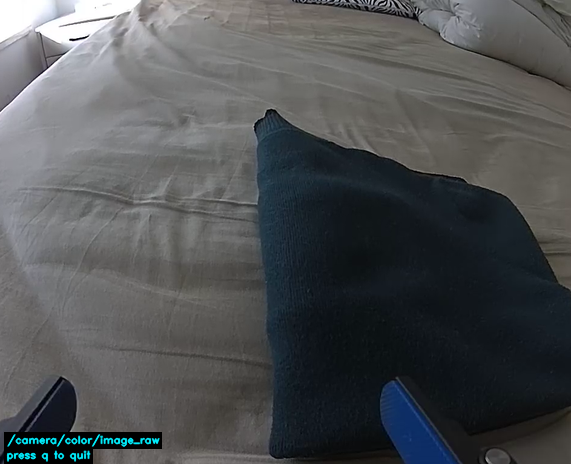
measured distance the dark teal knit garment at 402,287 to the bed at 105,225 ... 21.9 cm
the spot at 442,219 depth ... 26.7 cm
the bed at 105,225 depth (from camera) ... 26.6 cm
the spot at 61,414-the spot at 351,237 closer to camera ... the spot at 61,414
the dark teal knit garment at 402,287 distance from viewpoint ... 20.4 cm
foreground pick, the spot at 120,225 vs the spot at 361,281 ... the spot at 361,281
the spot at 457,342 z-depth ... 18.4 cm
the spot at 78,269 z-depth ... 23.1 cm
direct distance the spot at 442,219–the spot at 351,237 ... 9.4 cm
